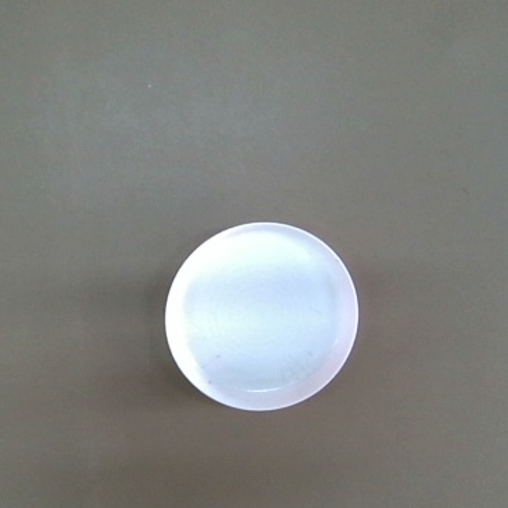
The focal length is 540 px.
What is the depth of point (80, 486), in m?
0.58
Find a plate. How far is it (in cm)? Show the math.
Position in the image: (263, 302)
Opposite edges: (194, 384), (329, 248)
Size in the image = √((329 − 194)² + (384 − 248)²) = 192 px
Physical size ≈ 18.4 cm
Distance = focal length × physical size ÷ size in the image = 540 × 18.4 ÷ 192 = 51.8 cm
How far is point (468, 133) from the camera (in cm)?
50.1
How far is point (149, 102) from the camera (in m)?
0.49
